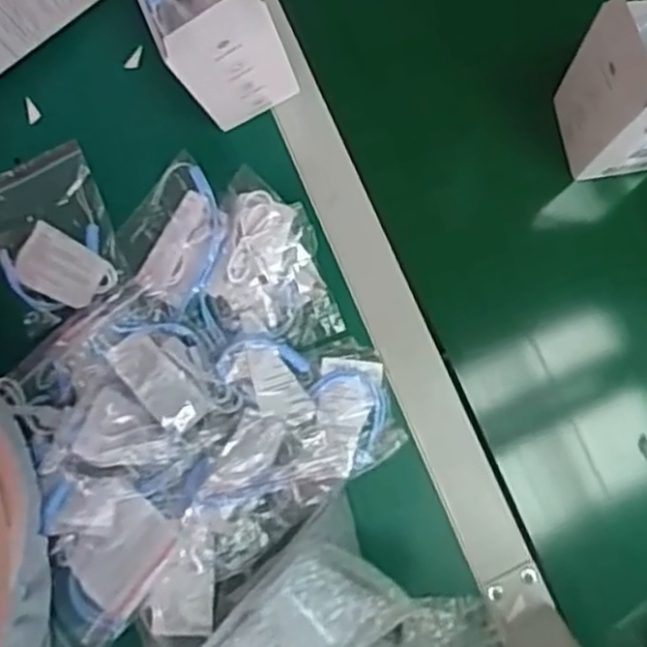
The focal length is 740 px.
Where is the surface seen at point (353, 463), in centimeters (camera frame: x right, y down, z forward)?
(2.3, 9.2, 55.2)

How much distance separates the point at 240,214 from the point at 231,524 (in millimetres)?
211

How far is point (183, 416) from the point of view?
1.825 ft

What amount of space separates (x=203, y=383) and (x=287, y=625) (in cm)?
16.3

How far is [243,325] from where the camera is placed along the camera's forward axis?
56.6 centimetres

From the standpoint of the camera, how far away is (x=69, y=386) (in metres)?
0.570

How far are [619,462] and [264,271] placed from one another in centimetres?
94.0

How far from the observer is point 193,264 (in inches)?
22.52

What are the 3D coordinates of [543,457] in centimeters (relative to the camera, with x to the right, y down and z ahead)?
(38.8, 22.3, 135.0)

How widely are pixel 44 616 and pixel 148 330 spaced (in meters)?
0.184

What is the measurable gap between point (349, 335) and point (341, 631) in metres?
0.185

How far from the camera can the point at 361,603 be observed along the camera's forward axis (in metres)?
0.498

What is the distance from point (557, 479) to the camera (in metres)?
1.336

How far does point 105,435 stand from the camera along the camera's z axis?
0.551m

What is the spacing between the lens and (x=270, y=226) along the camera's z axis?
55.3 cm

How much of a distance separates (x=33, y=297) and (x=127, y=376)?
9.8 cm

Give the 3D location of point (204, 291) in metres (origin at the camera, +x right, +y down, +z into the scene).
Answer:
(-0.087, -0.029, 0.572)

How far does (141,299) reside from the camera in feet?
1.882
